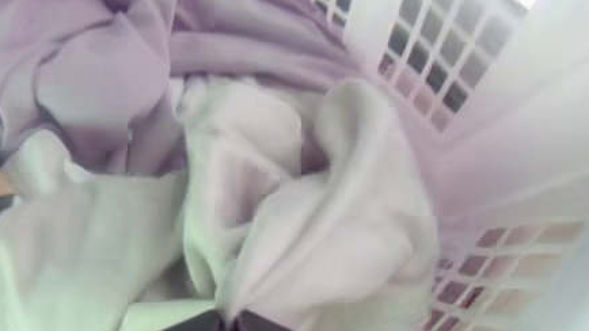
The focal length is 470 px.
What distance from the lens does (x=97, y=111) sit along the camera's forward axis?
0.838ft

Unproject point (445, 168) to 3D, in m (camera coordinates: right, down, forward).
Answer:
(0.130, 0.001, 0.386)

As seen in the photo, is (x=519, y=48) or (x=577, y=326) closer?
(x=577, y=326)

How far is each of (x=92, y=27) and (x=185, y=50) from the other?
2.77 inches

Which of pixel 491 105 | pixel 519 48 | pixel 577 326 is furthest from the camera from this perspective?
pixel 491 105

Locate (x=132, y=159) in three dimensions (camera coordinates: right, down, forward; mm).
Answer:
(-98, -4, 272)

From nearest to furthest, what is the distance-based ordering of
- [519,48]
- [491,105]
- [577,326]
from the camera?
[577,326] < [519,48] < [491,105]

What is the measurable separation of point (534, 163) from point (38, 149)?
0.302m

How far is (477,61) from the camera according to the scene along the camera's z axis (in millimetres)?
289

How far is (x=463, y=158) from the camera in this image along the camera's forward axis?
1.179 ft

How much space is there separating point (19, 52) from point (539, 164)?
336mm

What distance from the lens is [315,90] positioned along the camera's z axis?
0.354m

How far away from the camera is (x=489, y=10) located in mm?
250

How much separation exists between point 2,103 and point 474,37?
0.954 feet

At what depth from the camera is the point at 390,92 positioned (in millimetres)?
401

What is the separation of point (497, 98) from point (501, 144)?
35 millimetres

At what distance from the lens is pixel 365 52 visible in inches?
15.27

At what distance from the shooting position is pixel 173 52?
0.320 metres

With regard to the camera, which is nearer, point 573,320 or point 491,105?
point 573,320

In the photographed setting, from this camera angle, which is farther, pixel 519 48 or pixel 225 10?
pixel 225 10

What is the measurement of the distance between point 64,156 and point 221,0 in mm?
182

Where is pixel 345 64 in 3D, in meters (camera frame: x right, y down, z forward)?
(0.043, -0.083, 0.377)

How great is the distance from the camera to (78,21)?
0.901 ft
